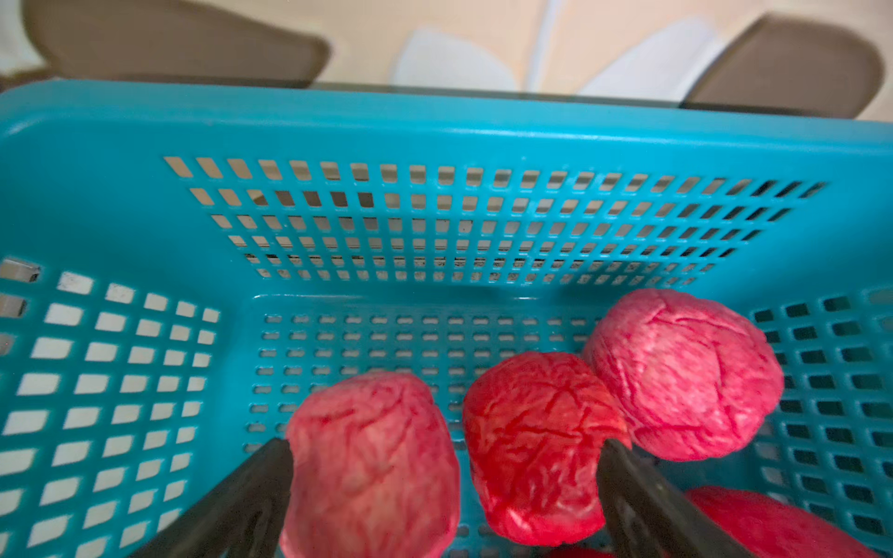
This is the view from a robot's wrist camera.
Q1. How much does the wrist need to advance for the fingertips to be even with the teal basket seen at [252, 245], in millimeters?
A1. 80 mm

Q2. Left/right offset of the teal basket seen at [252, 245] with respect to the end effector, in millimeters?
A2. left: 94 mm

